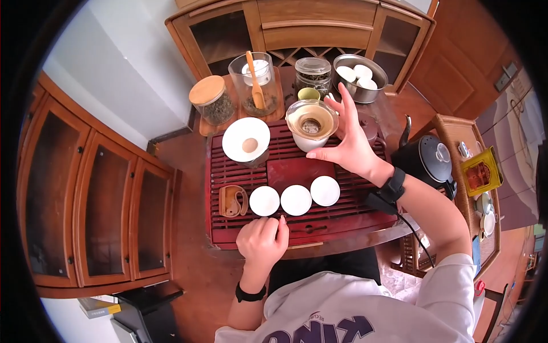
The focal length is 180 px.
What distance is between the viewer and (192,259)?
1.044 meters

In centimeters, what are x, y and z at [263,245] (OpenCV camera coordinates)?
(-3.0, 10.0, 27.9)

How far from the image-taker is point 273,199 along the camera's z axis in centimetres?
34.1

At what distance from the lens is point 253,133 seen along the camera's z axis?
308 mm

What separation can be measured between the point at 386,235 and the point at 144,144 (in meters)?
1.673

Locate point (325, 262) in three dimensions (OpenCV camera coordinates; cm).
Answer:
(12.9, 22.8, 47.0)

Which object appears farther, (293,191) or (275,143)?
(275,143)

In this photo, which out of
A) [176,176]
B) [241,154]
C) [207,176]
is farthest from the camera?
[176,176]

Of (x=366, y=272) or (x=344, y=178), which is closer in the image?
(x=344, y=178)

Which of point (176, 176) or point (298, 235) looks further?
point (176, 176)

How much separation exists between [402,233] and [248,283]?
0.386 meters

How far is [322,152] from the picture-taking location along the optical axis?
27.1 centimetres

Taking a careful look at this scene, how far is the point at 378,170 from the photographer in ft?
0.821

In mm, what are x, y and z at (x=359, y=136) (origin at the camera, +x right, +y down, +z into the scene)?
(122, -76, 251)

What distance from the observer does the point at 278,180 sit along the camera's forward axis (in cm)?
36.2

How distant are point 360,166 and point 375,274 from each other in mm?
397

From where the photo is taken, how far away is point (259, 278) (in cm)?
30.5

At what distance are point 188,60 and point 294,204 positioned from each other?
36.90 inches

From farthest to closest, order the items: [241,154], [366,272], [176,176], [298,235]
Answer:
[176,176] > [366,272] > [298,235] > [241,154]

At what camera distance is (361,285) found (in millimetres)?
333

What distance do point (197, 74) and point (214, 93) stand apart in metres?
0.627

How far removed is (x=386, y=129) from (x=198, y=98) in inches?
20.18

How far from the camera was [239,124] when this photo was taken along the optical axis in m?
0.290
